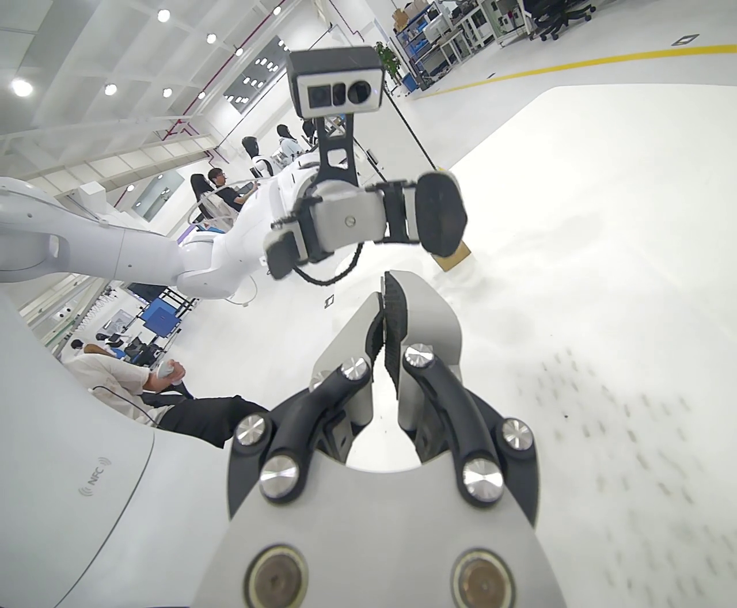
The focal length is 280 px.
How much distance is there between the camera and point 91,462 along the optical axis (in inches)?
9.17

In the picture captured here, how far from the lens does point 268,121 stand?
536.5 cm

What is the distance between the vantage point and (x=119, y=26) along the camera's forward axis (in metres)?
2.903

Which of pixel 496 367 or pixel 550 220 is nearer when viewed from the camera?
pixel 496 367

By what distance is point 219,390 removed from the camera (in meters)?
2.643

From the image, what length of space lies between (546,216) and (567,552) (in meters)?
0.316

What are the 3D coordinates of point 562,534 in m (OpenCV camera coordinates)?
(0.110, 0.139, 0.142)

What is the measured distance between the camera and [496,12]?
150.38 inches

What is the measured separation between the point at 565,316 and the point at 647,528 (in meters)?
0.149

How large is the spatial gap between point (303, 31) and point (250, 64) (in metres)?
1.232

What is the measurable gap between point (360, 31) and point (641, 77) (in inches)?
211.36

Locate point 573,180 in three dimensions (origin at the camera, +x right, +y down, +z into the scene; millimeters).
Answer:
(254, -137, 329)

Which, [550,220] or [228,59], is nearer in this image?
[550,220]

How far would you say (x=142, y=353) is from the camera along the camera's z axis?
12.140ft

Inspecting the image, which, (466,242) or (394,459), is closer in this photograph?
(394,459)

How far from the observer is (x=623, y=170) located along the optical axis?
11.16 inches

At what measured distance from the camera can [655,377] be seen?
15.9cm
